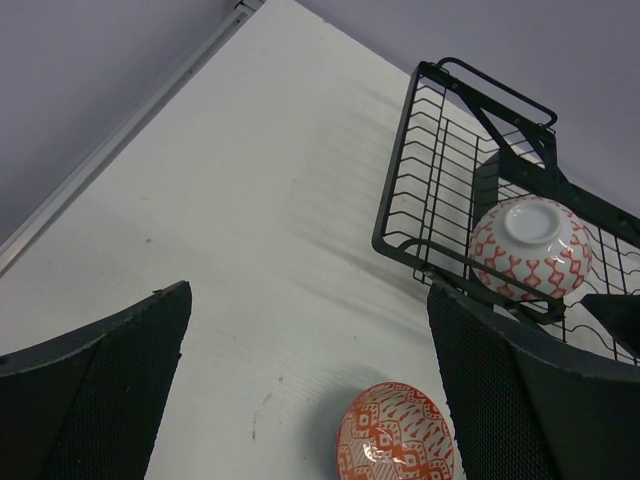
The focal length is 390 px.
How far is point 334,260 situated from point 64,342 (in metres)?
0.38

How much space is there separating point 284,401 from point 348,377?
72 millimetres

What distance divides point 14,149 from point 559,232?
1.654 ft

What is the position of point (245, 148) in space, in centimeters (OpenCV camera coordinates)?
(-10.1, -11.7, 48.4)

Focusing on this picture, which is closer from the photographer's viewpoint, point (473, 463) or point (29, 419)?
point (29, 419)

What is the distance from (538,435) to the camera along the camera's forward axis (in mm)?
73

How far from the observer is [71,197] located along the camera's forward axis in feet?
1.33

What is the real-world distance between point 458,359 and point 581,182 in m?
0.76

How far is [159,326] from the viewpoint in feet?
0.40

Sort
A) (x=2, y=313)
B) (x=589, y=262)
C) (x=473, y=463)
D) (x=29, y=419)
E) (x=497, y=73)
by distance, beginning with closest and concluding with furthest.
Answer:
(x=29, y=419)
(x=473, y=463)
(x=2, y=313)
(x=589, y=262)
(x=497, y=73)

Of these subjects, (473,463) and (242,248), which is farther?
(242,248)

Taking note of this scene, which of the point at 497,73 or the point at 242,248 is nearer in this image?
the point at 242,248

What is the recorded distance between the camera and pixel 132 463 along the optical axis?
0.345 ft

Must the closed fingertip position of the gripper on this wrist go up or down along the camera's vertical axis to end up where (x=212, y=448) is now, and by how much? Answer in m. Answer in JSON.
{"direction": "down", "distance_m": 0.158}

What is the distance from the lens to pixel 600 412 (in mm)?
56

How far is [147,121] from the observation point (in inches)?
18.33

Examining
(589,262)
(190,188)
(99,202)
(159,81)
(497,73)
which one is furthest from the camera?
(497,73)

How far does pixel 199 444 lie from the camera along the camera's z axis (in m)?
0.34

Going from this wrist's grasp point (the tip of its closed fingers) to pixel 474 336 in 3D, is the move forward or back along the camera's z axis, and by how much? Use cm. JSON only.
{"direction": "back", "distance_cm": 4.6}

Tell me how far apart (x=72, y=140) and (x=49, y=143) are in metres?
0.03

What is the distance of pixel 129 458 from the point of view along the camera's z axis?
0.339ft

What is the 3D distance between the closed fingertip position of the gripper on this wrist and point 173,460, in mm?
272

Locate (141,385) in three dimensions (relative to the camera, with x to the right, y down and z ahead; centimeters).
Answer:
(-5.3, 4.1, 11.0)

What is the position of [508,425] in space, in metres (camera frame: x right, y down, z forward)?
(0.040, 0.040, 0.085)

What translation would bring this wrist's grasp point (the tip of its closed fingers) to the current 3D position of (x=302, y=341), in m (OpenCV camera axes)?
(-0.017, 0.079, 0.262)

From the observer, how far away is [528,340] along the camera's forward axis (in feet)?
0.29

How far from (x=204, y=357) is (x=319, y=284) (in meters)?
0.14
